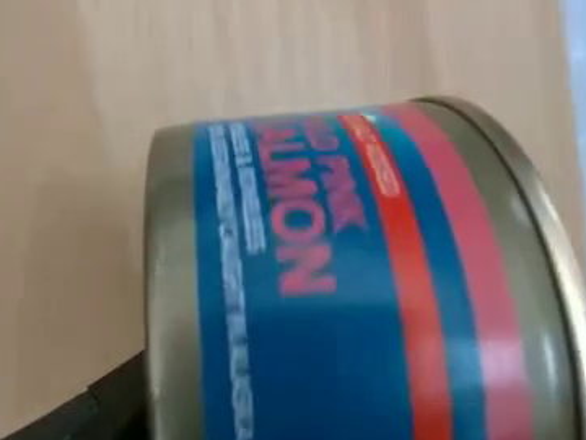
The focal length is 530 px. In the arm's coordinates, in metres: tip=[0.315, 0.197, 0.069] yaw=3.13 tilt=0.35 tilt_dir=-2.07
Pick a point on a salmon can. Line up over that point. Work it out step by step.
Salmon can: pixel (365, 326)
Spot straight below the gripper: (316, 343)
Gap right in the picture ≈ -0.009 m (as if seen from straight overhead; perspective puts the point's pixel right of the landing spot)
Gap up in the picture ≈ 0.014 m
Picture right, in the arm's axes = (cos(yaw), sin(yaw)) = (cos(3.13), sin(3.13)) = (-1.000, 0.012)
Picture up, in the arm's axes = (-sin(yaw), cos(yaw)) = (-0.012, -1.000)
Move = gap right × picture right + gap up × picture up = -0.009 × (-1.000, 0.012) + 0.014 × (-0.012, -1.000) = (0.009, -0.014) m
Goal = tip + move = (0.315, 0.197) + (0.009, -0.014) = (0.324, 0.183) m
Length of the move = √(0.009² + (-0.014)²) = 0.017 m
Lined up to begin with (within 0.02 m)? 0.017 < 0.02, so yes
